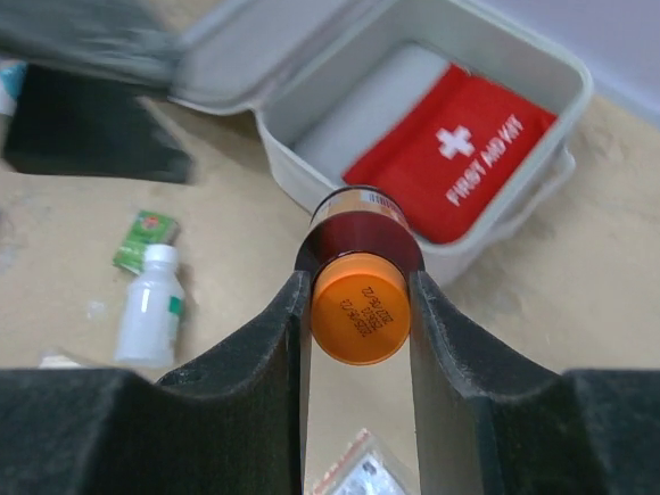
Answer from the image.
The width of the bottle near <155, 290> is 4 centimeters.
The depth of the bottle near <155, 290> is 40 centimeters.
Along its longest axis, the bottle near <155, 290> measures 10 centimeters.
